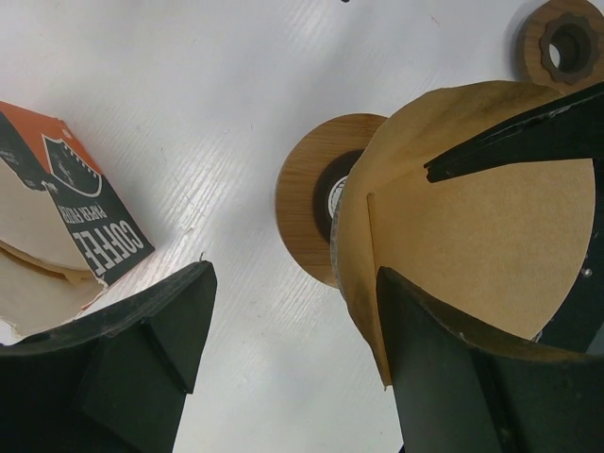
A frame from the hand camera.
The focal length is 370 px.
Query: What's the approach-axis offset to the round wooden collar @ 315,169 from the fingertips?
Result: 0.070 m
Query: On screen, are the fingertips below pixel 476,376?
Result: no
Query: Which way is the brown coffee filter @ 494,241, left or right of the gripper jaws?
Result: right
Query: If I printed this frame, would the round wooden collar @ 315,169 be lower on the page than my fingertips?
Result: no
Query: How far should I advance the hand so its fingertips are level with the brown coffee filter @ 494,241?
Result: 0.012 m
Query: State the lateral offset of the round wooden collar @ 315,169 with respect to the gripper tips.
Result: 0.009 m to the right
